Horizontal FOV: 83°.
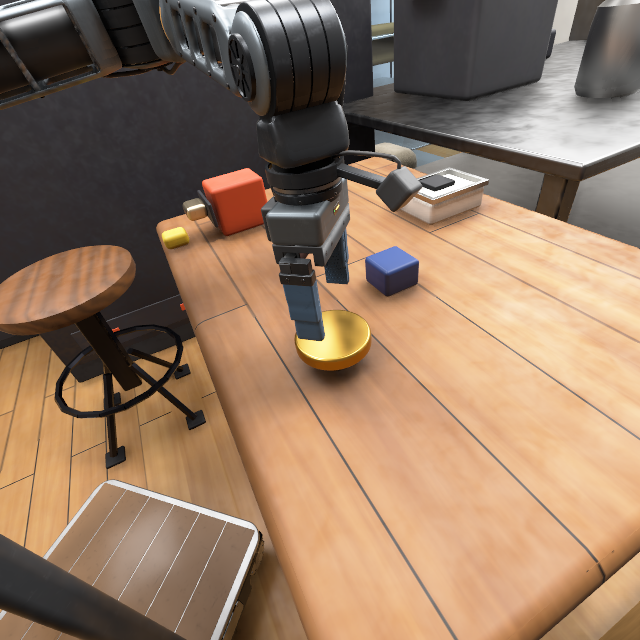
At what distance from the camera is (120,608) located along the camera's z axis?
0.542 m

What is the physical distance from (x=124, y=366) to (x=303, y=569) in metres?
1.256

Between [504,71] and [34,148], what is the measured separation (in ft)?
5.384

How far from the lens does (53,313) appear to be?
3.150ft

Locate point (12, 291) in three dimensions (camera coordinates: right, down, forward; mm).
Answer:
(-906, -84, 1068)

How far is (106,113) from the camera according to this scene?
124.1cm

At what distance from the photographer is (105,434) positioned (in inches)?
58.01

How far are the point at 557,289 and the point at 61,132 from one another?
1.508m

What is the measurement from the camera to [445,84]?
134.5cm

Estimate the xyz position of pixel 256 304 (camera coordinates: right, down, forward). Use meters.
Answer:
(-0.099, -0.024, 0.567)

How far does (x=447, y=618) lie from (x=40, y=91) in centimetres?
68.3

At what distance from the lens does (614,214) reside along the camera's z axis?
1.449 m

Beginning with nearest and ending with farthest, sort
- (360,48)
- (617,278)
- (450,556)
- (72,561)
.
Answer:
(450,556)
(617,278)
(72,561)
(360,48)

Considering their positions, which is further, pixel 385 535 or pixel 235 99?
pixel 235 99

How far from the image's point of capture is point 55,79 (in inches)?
19.29

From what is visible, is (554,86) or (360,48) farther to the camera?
(360,48)

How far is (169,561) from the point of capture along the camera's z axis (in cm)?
95.3

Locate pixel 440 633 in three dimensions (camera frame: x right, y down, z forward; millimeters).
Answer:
(82, 213, 246)

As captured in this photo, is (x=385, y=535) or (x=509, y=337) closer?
(x=385, y=535)

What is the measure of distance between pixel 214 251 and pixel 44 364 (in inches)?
67.01

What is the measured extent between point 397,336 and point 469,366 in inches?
3.73

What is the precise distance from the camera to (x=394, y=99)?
1511mm

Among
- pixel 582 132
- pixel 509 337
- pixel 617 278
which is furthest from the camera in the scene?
pixel 582 132
